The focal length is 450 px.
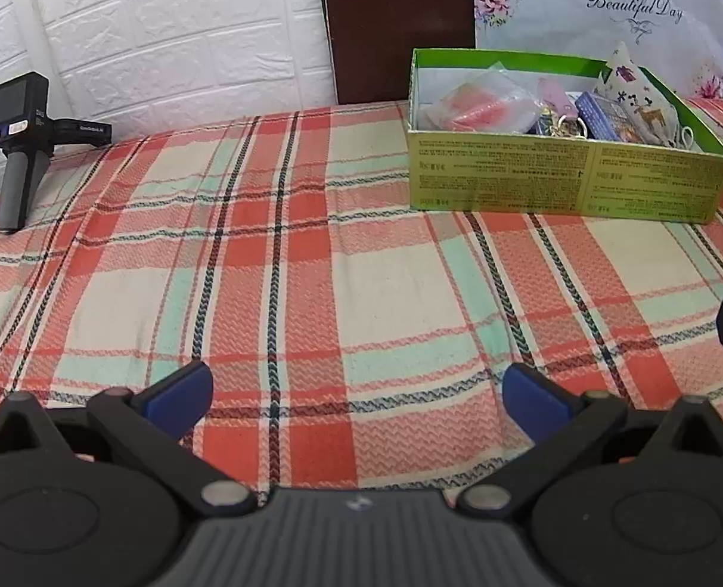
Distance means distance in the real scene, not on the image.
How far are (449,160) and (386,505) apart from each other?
276 millimetres

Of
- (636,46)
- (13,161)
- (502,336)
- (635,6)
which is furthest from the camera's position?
(636,46)

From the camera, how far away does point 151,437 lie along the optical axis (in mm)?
75

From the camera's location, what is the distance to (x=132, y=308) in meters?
0.290

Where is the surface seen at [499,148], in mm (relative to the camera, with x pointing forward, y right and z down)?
(287, 96, -99)

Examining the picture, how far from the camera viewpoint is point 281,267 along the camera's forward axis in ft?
1.019

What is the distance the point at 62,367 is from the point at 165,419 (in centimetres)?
21.4

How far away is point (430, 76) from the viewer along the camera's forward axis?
440 mm

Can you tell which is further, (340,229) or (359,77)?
(359,77)

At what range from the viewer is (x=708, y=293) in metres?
0.253

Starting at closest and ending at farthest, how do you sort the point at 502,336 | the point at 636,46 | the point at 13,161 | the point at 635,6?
the point at 502,336 → the point at 13,161 → the point at 635,6 → the point at 636,46

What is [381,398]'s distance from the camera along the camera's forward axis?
23.3 cm

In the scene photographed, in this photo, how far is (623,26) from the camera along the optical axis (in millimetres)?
426

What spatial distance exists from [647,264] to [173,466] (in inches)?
12.77

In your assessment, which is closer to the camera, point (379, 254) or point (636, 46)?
point (379, 254)

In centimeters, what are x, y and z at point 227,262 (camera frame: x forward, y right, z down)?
(31.7, -9.8, -2.2)

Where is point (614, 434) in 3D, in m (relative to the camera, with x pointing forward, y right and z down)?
(0.080, 0.053, 0.030)

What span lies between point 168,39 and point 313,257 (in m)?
0.360

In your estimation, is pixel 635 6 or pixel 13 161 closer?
pixel 13 161

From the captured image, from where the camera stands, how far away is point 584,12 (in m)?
0.417

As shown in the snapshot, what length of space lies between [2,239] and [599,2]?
755 mm

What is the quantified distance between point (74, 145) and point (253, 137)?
288 millimetres

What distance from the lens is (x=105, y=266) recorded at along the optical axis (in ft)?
1.053
